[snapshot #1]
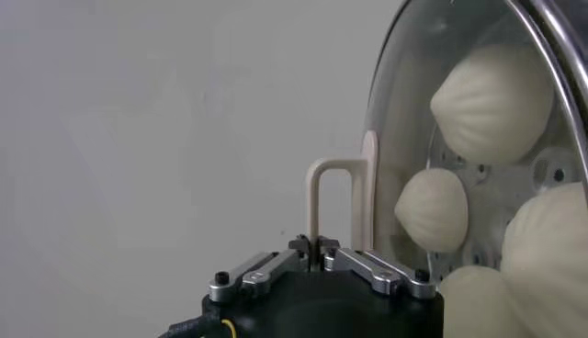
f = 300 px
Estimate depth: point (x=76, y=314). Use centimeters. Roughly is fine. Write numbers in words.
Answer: Fifty centimetres
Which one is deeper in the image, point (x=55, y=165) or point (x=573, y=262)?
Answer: Point (x=55, y=165)
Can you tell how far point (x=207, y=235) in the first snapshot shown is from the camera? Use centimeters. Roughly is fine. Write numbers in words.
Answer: Fifty centimetres
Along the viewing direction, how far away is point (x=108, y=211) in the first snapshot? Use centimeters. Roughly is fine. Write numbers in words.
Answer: Fifty centimetres
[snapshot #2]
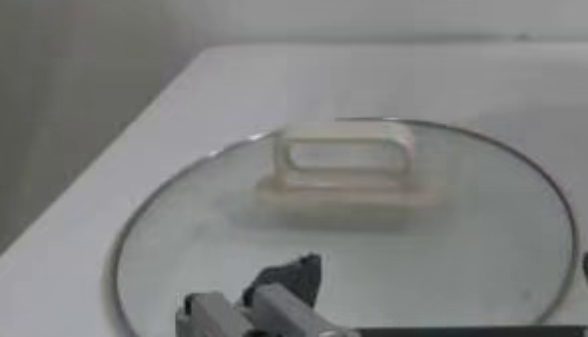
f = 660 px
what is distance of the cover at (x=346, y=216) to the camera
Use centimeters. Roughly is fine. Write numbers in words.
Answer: Forty-three centimetres
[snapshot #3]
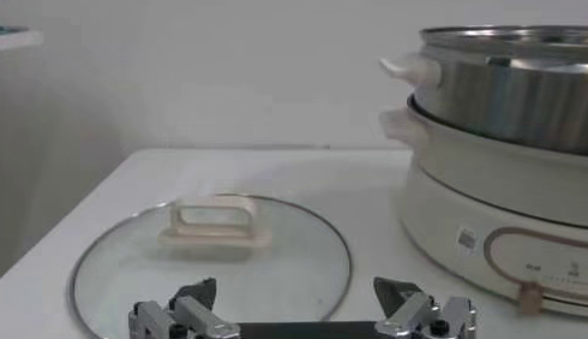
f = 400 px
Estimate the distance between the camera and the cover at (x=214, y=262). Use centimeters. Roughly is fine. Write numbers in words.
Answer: Forty centimetres
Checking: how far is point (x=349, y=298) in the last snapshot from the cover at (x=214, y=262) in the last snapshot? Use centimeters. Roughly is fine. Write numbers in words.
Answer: Fourteen centimetres
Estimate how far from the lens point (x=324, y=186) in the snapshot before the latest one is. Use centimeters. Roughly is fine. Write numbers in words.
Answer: Forty-one centimetres
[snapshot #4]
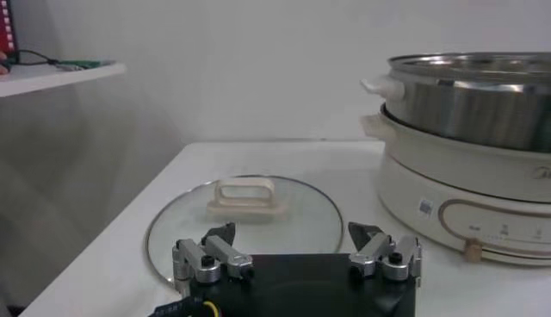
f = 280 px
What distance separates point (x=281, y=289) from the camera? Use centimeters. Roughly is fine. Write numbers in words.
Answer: Fifteen centimetres
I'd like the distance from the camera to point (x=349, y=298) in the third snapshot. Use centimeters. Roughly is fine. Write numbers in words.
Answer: Thirty-six centimetres
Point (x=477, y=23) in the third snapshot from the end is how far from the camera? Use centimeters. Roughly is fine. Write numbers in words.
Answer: Sixty-nine centimetres
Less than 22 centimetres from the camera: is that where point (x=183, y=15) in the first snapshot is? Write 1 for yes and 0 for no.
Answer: 0
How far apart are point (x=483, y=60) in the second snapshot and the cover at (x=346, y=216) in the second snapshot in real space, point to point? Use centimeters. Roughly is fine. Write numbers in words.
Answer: Thirty centimetres
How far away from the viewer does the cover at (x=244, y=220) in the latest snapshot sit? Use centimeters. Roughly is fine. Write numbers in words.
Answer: Forty-three centimetres
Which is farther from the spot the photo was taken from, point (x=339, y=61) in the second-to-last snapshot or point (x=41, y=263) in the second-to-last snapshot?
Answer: Point (x=339, y=61) in the second-to-last snapshot
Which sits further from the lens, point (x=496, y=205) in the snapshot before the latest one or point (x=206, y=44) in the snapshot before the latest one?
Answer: Point (x=206, y=44) in the snapshot before the latest one
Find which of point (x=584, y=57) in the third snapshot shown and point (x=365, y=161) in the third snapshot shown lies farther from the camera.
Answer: Point (x=365, y=161) in the third snapshot shown
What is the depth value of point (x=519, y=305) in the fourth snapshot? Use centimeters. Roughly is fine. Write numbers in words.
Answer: Twenty-nine centimetres
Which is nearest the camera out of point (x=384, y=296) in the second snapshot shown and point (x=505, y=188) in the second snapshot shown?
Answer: Point (x=384, y=296) in the second snapshot shown
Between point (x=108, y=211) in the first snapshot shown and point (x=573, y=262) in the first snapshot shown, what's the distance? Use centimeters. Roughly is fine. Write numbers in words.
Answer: Fifty-eight centimetres
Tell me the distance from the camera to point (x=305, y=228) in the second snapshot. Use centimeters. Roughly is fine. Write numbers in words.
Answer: Forty-three centimetres
